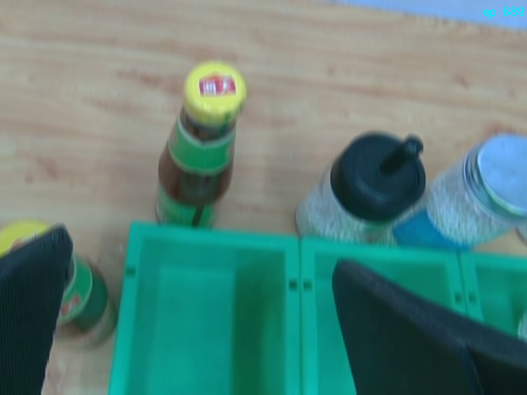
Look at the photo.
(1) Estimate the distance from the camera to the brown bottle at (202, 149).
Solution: Roughly 264 millimetres
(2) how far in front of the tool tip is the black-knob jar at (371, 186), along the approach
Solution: Roughly 134 millimetres
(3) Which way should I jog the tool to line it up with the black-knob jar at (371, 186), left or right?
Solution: Right
